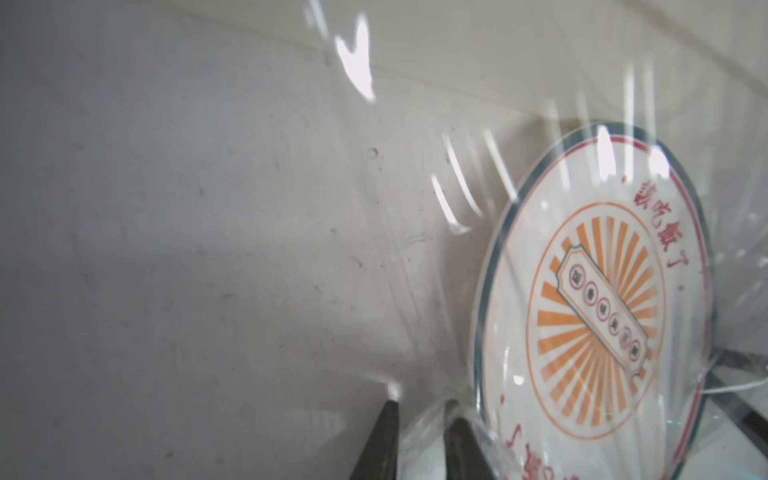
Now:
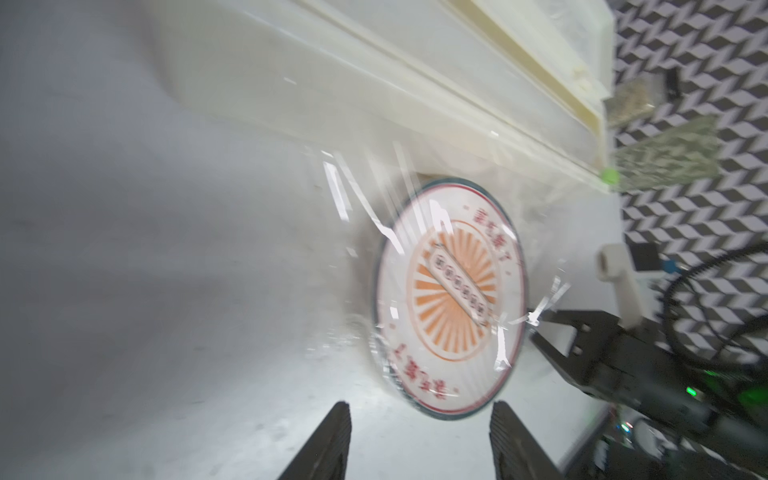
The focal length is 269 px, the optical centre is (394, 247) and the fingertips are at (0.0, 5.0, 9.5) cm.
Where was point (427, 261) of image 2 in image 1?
[558, 277]
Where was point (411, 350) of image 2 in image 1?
[530, 433]
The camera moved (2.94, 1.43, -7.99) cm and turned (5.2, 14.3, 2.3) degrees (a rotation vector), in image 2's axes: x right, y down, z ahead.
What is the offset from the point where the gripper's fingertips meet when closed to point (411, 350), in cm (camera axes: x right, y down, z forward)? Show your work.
Match in image 1: (530, 433)
Lens distortion: small
With the camera's turn undone = (530, 433) rotated by (-5.2, -14.3, -2.3) degrees = (467, 447)
Disparity in y = 447 - 350 = 97 px
Pixels from centre = 447 - 247 = 200 px
Depth = (focal length · move down - pixels from centre · move ahead) / disparity = (269 · 1.43 - 200 · (-7.99)) / 97 = (384.67 - (-1598)) / 97 = 1982.67 / 97 = 20.4 cm
Right of the camera ≈ 1.3 cm
Down from the camera ≈ 7.3 cm
Offset = (right, down, depth) - fingertips = (1.3, 7.3, 20.4) - (0.0, 5.0, 9.5) = (1.3, 2.3, 10.9) cm
Between the fingers? no
